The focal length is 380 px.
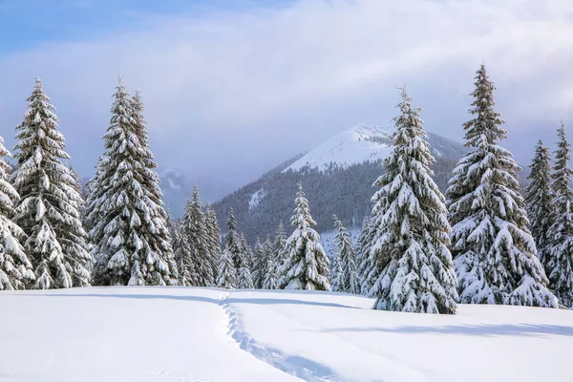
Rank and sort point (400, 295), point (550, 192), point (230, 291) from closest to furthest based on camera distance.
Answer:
point (400, 295)
point (230, 291)
point (550, 192)

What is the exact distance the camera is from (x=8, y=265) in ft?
64.7

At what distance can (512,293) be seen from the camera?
20625 mm

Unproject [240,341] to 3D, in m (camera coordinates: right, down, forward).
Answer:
(-1.21, 3.94, 9.96)

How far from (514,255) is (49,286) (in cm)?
2618

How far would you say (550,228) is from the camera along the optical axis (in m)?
27.9

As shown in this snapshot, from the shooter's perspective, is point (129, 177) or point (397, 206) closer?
point (397, 206)

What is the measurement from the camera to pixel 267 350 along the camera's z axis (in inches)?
351

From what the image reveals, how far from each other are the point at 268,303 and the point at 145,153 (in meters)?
14.7

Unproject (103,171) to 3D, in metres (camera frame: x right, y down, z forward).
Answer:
(-12.59, -1.35, 26.16)

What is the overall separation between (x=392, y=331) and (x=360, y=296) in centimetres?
1364

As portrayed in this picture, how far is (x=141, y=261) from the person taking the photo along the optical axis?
82.6 feet

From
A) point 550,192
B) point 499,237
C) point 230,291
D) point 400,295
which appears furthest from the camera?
point 550,192

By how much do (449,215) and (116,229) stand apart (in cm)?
2146

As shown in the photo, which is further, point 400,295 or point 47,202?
point 47,202

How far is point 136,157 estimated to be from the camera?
26078 mm

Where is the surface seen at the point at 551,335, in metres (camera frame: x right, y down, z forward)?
(8.27, 4.52, 11.86)

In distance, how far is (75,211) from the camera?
76.7 feet

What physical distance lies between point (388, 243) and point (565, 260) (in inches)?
708

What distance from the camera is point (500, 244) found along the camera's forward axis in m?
20.9

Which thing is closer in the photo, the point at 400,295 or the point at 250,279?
the point at 400,295

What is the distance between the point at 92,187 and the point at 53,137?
16.2 meters

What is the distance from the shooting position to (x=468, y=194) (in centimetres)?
2212
